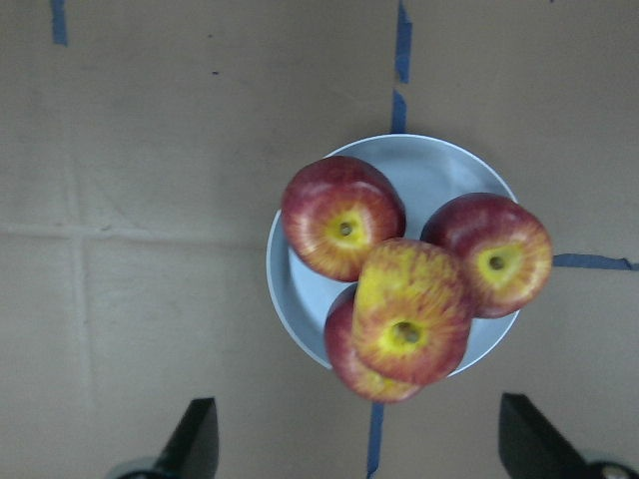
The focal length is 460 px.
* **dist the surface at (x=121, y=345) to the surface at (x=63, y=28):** 23.4 centimeters
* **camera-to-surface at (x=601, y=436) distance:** 36.7 centimeters
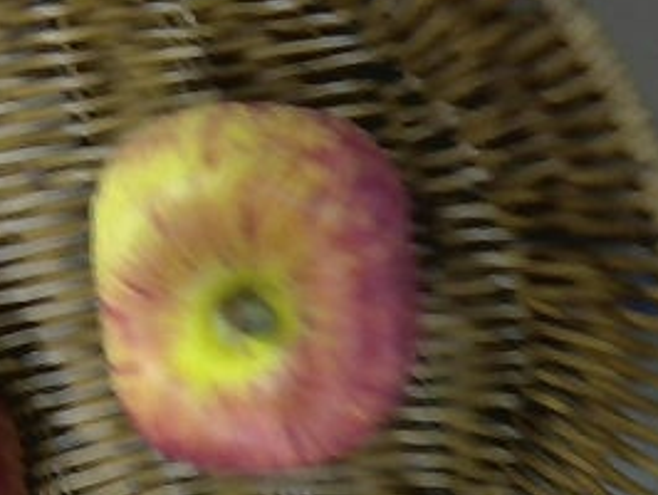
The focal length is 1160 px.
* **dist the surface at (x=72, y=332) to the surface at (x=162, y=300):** 7.1 centimeters
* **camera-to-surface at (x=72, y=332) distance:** 29.6 centimeters
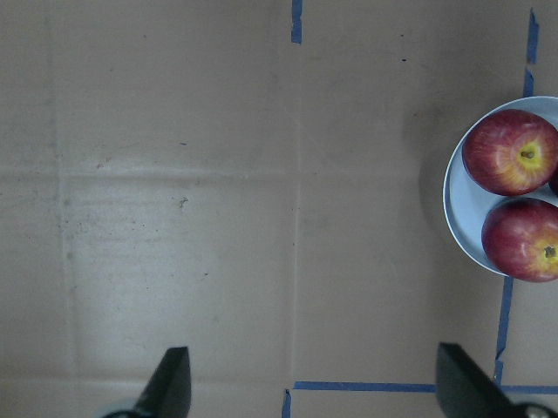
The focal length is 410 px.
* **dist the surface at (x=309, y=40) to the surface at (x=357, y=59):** 5.1 centimeters
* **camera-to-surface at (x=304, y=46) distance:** 40.3 centimeters
